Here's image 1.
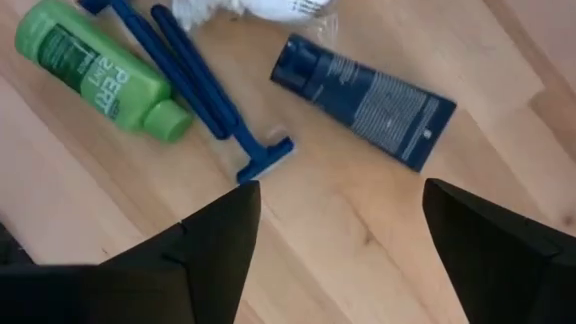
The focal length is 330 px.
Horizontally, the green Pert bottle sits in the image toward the left.
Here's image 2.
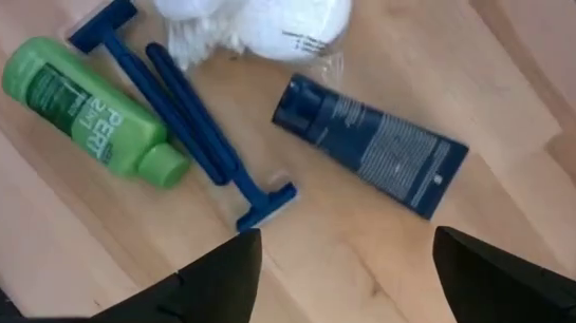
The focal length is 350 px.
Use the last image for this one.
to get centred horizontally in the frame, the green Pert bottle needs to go right.
